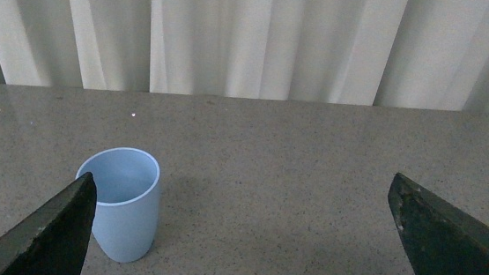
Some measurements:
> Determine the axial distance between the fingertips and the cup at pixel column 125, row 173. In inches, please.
8.7 inches along the approach axis.
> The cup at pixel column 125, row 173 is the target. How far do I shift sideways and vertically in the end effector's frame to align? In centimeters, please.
You'd move 9.7 centimeters left and 18.0 centimeters down.
